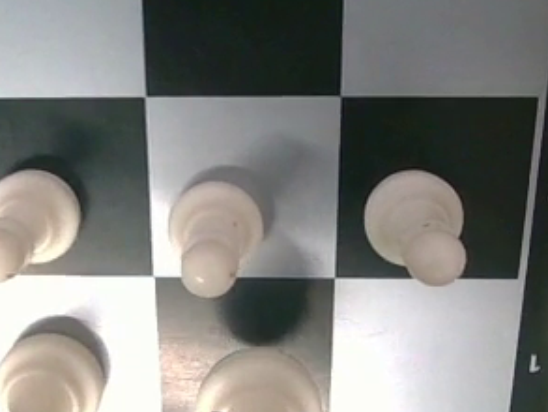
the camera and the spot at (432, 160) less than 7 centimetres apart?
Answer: No
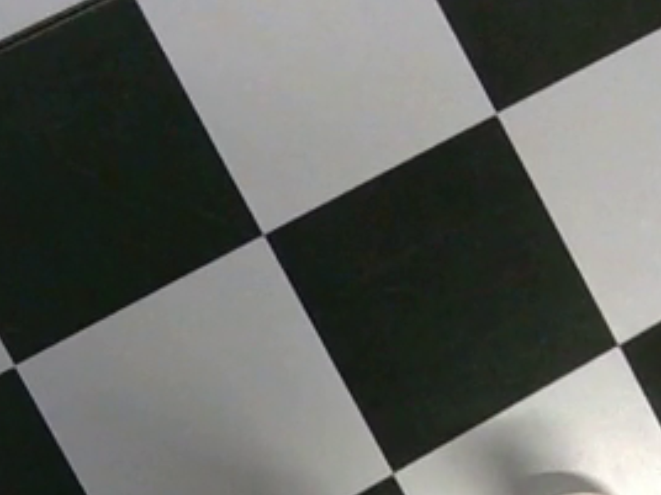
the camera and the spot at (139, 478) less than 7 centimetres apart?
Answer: No
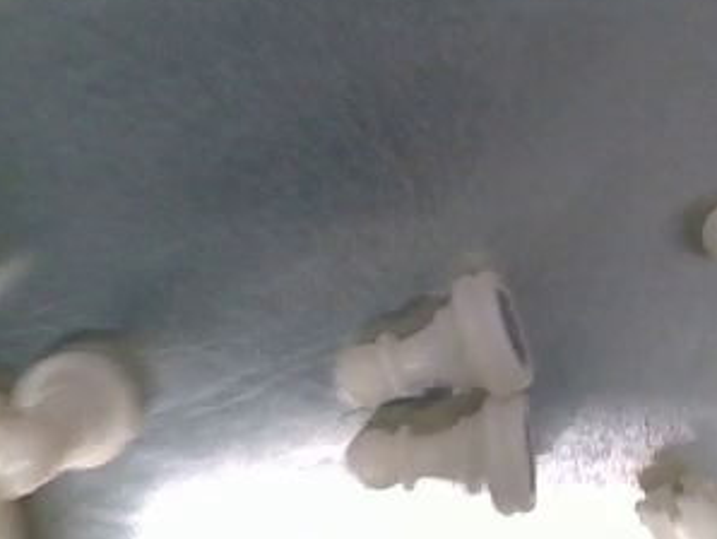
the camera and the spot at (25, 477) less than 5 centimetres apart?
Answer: No
